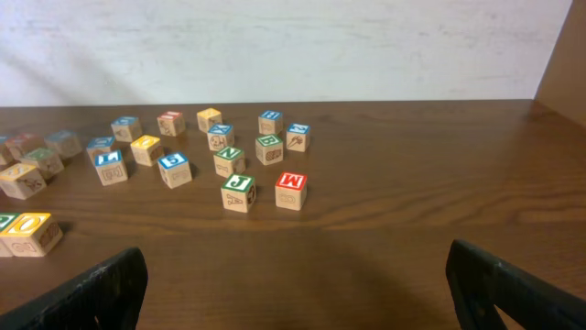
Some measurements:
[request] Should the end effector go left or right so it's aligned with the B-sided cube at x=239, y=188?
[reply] left
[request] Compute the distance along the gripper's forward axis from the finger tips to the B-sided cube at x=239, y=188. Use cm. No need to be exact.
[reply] 21
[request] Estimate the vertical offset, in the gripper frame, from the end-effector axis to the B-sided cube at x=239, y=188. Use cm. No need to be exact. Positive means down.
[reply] 9
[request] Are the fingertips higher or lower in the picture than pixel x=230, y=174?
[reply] lower
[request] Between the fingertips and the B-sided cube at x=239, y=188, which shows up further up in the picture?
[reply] the B-sided cube at x=239, y=188
